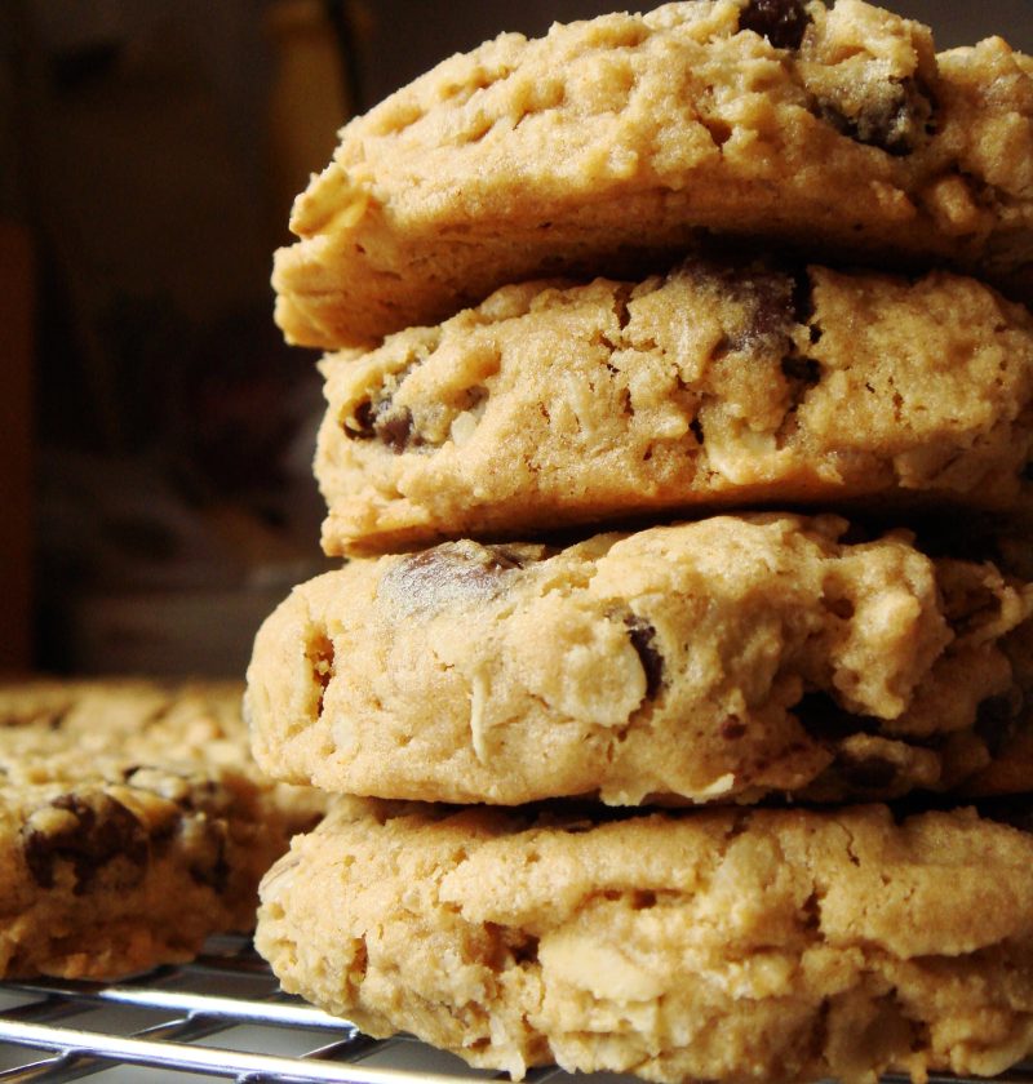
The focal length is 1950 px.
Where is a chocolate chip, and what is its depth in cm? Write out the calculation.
Location: (448, 576)
Endpoints: (378, 591), (524, 558)
Apparent size = √((524 − 378)² + (591 − 558)²) = 150 px
True size ≈ 1.0 cm
Depth = focal length × true size ÷ apparent size = 1950 × 1.0 ÷ 150 = 13.0 cm
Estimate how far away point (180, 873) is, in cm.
16.0
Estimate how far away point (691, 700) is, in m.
0.121
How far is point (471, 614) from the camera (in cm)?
12.6
